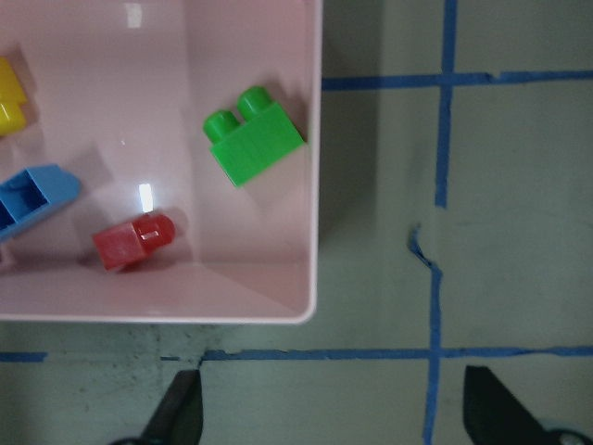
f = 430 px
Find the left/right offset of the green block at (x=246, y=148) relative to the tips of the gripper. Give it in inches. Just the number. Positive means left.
2.1
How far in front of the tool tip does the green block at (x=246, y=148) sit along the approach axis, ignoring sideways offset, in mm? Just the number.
176
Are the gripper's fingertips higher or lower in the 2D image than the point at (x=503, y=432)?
higher
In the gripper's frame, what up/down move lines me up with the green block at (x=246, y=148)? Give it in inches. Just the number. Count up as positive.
3.9
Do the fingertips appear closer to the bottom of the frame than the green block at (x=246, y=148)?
yes
